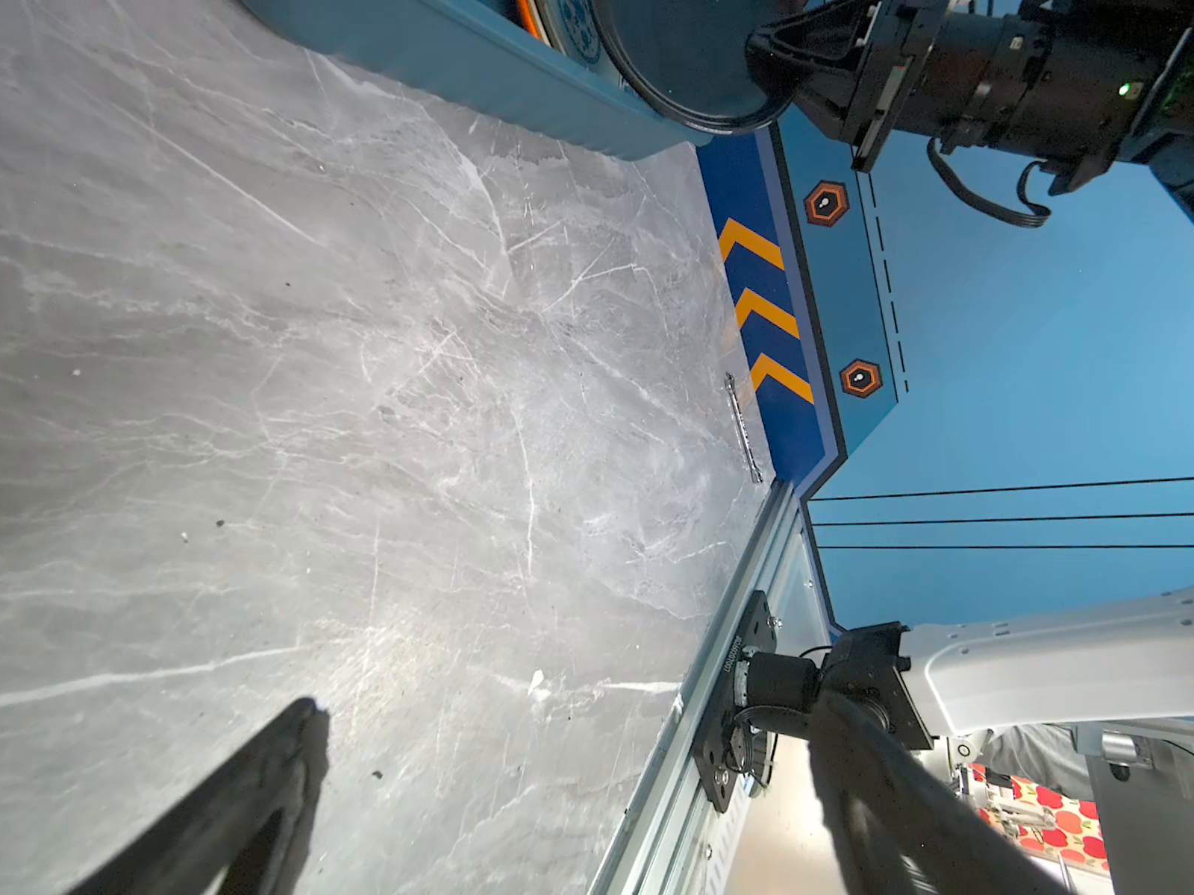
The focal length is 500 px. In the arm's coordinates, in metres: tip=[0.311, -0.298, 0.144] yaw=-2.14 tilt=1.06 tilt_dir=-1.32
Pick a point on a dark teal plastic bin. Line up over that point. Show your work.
Dark teal plastic bin: pixel (450, 48)
Going straight down, the gripper lands at: (270, 655)
Gap right in the image ≈ 0.022 m
Gap up in the image ≈ 0.224 m
Image right, in the arm's axes = (cos(yaw), sin(yaw)) = (cos(-2.14), sin(-2.14)) = (-0.539, -0.842)
Image up, in the arm's axes = (-sin(yaw), cos(yaw)) = (0.842, -0.539)
Move = gap right × image right + gap up × image up = 0.022 × (-0.539, -0.842) + 0.224 × (0.842, -0.539) = (0.177, -0.139) m
Target = tip + move = (0.311, -0.298) + (0.177, -0.139) = (0.488, -0.437) m
Length of the move = √(0.177² + (-0.139)²) = 0.225 m
Lined up already (within 0.02 m)? 0.225 ≥ 0.02, so no
